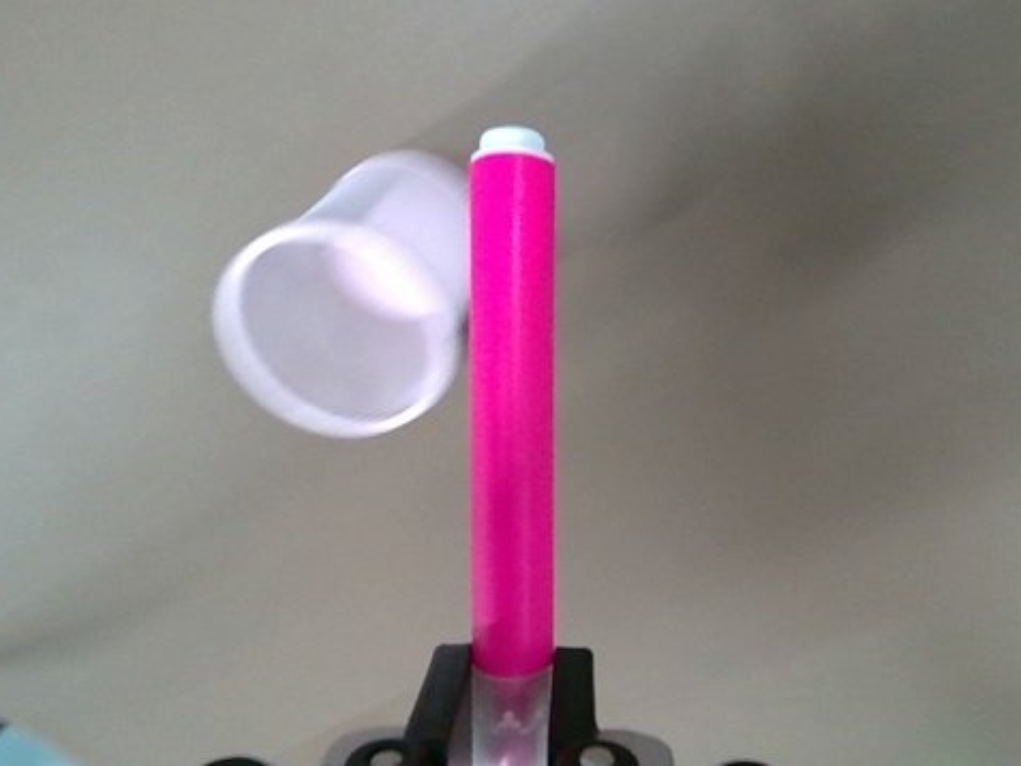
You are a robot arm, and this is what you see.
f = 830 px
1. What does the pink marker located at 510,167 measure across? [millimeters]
Something like 14 millimeters.
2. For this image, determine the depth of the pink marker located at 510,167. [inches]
5.3 inches, roughly.
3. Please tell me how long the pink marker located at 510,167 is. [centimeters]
About 9.5 centimeters, I think.
